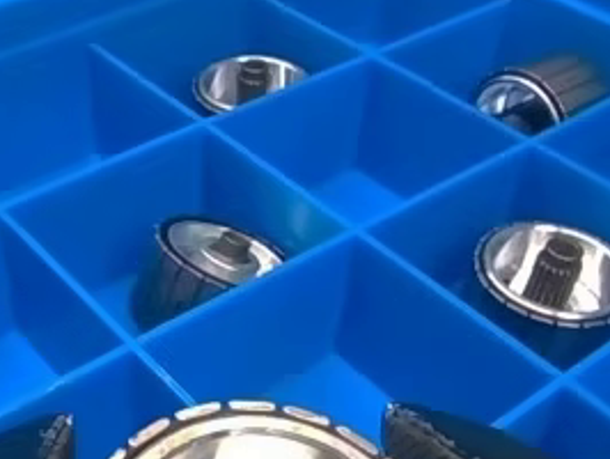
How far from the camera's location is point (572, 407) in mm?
167

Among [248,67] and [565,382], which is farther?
[248,67]

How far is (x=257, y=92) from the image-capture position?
26.0cm

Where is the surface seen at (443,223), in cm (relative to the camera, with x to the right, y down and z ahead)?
(3.1, -0.1, 21.7)

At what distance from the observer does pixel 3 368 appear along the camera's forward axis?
199 millimetres

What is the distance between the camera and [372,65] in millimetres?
252

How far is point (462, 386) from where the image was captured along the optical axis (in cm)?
18.7

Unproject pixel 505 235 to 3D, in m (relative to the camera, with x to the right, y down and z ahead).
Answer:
(0.044, 0.002, 0.217)

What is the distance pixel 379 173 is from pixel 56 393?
129 mm

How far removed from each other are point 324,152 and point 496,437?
0.168m

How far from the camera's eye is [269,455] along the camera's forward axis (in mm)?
90

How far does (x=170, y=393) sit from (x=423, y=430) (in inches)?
2.91

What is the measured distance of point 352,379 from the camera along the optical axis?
20.8cm

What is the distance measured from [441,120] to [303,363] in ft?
0.244

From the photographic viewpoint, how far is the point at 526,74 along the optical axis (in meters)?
0.254

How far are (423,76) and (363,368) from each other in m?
0.094

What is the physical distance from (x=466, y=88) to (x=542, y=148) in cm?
5.4

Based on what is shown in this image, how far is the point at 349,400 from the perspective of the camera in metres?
0.203

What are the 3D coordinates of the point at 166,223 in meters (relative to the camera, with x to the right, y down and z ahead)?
(-0.032, -0.001, 0.212)
